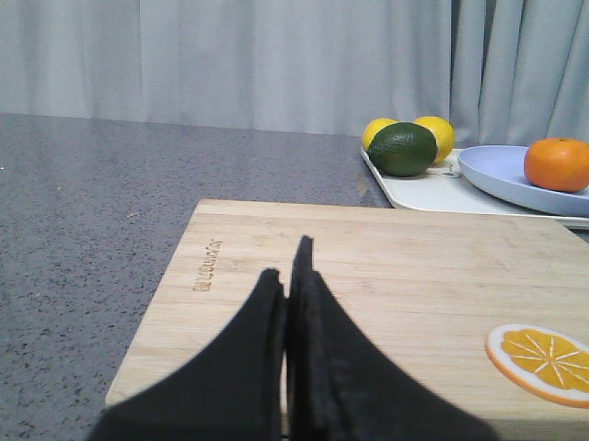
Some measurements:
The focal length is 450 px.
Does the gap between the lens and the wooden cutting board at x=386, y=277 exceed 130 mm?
Yes.
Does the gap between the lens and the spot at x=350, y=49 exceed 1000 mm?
No.
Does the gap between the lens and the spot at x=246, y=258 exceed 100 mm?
Yes.
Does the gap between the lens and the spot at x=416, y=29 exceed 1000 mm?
No.
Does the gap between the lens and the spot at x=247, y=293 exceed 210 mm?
Yes.
